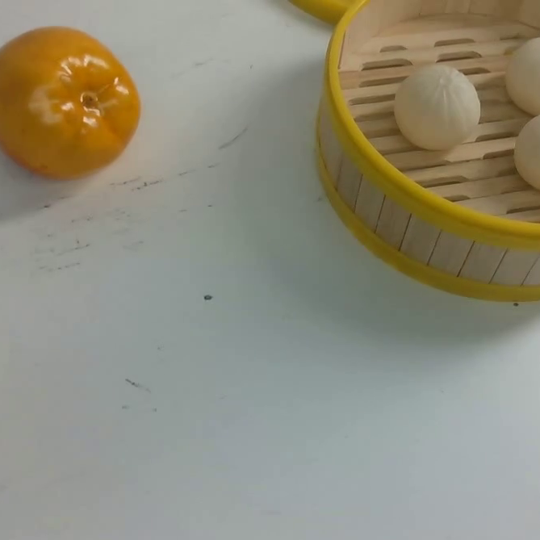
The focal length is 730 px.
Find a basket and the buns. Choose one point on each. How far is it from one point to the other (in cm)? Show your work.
Basket: at (497, 233), depth: about 36.3 cm
Buns: at (436, 107), depth: about 40.5 cm
Gap across the image: about 7.8 cm
Depth gap = 40.5 - 36.3 = 4.2 cm
Distance = sqrt(gap across the image^2 + depth gap^2) = sqrt(7.8^2 + 4.2^2) = 8.9 cm
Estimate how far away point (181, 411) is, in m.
0.36
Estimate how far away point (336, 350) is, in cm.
39.1
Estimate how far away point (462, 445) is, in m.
0.37
